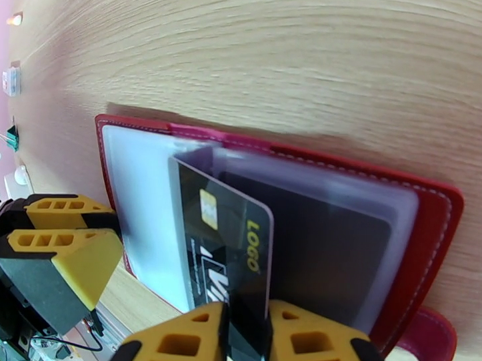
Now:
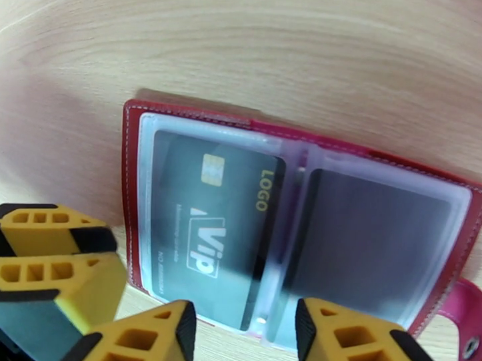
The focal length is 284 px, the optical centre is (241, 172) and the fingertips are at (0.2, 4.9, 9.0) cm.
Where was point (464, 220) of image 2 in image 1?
[411, 234]
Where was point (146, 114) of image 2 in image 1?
[105, 126]
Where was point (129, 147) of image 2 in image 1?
[103, 154]
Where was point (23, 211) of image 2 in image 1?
[47, 200]
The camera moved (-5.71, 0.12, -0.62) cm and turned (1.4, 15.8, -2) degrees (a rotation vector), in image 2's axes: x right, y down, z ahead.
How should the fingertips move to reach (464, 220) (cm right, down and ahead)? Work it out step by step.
Match in image 1: (411, 234)
Lens distortion: too large to triangulate
Depth by eye ~ 7.5 cm
Right of the camera ~ 8.1 cm
Down from the camera ~ 1.8 cm
From the fingertips = (right, down, depth) - fingertips = (8.1, 1.8, 7.5) - (0.2, 4.9, 9.0) = (7.9, -3.1, -1.5) cm
If I closed now, would that point be between the fingertips? no
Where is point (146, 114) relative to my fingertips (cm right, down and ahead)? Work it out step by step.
Match in image 1: (105, 126)
Lens distortion: too large to triangulate
Depth by eye ~ 10.7 cm
Right of the camera ~ -3.8 cm
Down from the camera ~ -2.3 cm
From the fingertips = (right, down, depth) - fingertips = (-3.8, -2.3, 10.7) - (0.2, 4.9, 9.0) = (-4.0, -7.2, 1.7) cm
If I closed now, would that point be between the fingertips? no
